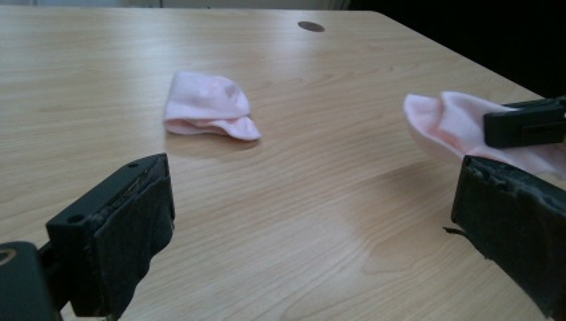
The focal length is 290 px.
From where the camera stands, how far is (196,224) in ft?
0.600

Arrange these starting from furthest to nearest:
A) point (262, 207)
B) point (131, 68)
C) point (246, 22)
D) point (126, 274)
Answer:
point (246, 22) → point (131, 68) → point (262, 207) → point (126, 274)

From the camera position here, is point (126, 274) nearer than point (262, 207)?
Yes

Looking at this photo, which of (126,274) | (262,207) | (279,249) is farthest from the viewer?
(262,207)

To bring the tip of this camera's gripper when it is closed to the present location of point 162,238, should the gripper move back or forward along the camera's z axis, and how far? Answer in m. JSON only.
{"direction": "back", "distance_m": 0.029}

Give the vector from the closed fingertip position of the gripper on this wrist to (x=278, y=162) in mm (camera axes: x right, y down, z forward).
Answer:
(-14, 0, 127)

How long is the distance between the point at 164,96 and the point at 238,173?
119mm

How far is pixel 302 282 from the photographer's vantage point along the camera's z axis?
6.60 inches

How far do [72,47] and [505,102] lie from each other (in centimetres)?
56.1

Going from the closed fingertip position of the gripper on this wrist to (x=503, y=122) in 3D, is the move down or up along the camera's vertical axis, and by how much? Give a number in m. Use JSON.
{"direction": "up", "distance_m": 0.027}

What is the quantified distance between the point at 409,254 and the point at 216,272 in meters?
0.127

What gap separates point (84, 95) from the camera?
25.6cm

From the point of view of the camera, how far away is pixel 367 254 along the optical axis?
18.9 centimetres

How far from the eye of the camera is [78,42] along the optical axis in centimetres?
32.3

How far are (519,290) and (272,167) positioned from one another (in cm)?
18.7

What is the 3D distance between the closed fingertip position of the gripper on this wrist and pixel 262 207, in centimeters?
9.8

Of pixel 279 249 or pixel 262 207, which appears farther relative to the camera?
pixel 262 207

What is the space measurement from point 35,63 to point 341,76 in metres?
0.332

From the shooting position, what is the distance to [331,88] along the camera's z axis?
34.9cm

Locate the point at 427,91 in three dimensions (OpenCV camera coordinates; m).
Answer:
(0.198, -0.095, 0.395)

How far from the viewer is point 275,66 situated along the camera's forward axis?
1.200 feet

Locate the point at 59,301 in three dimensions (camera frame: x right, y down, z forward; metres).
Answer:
(-0.043, 0.027, 0.055)

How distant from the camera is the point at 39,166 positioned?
0.193 m

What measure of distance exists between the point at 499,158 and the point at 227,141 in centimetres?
20.0

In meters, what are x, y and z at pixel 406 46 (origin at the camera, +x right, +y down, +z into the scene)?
(0.226, -0.209, 0.528)

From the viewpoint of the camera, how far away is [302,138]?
0.267m

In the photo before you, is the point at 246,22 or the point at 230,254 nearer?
the point at 230,254
